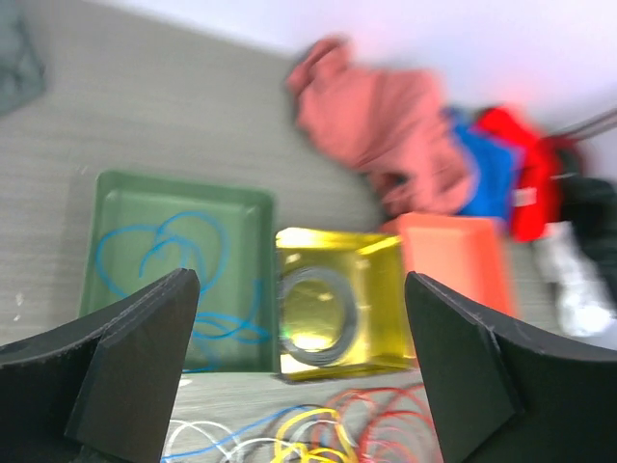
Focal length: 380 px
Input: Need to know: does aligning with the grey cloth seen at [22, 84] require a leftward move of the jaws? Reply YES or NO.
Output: YES
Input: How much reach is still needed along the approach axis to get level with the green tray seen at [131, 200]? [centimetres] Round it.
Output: 22cm
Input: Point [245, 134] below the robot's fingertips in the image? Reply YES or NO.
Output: NO
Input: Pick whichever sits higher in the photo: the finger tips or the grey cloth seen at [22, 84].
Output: the grey cloth seen at [22, 84]
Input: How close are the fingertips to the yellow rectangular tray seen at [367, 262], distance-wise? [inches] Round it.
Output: 15in
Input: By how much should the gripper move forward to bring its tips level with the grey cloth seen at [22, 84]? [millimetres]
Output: 289mm
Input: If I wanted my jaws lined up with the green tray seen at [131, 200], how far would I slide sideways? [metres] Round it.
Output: 0.19m left
